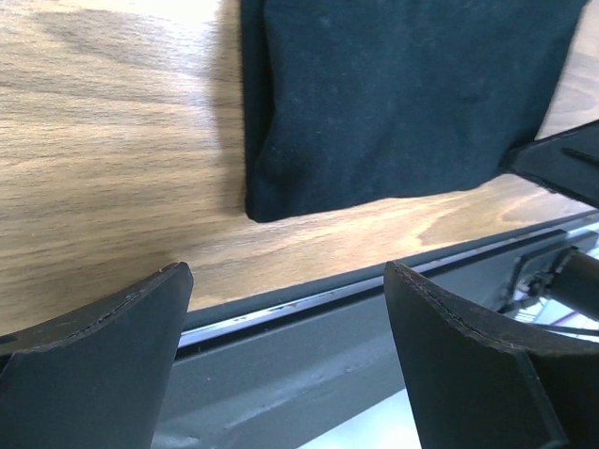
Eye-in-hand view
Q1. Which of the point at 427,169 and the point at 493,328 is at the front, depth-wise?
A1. The point at 493,328

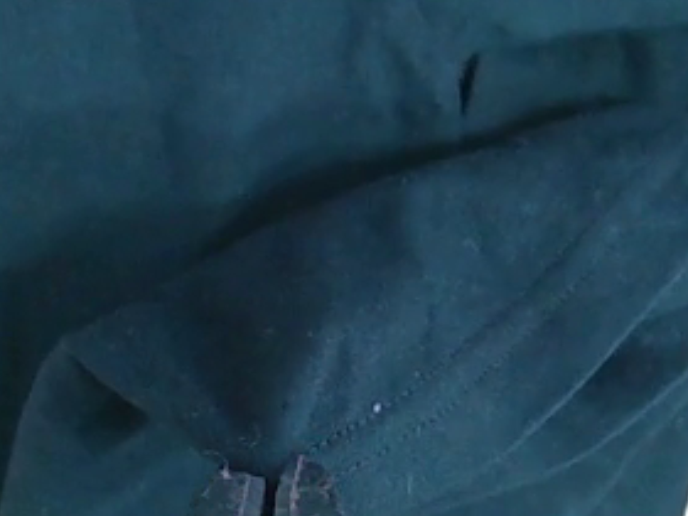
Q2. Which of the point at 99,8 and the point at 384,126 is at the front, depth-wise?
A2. The point at 99,8

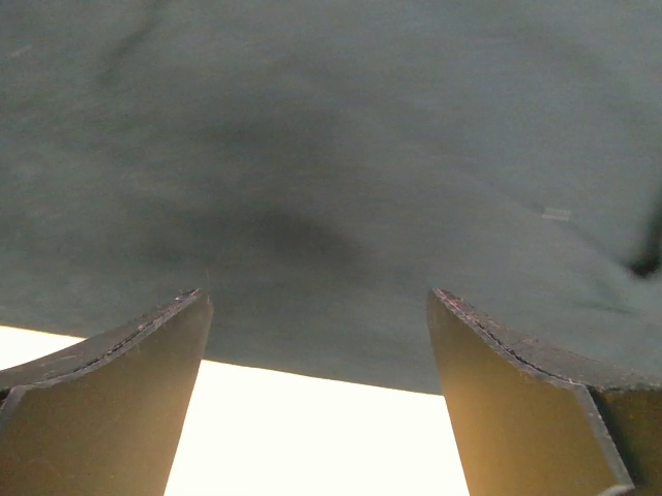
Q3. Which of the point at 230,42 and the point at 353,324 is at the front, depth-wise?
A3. The point at 230,42

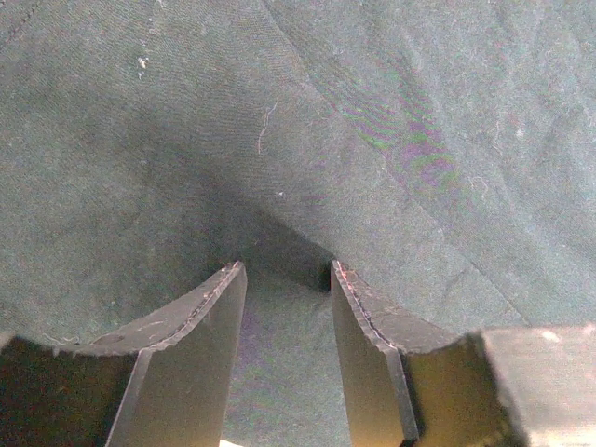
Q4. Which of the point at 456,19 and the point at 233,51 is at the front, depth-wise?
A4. The point at 233,51

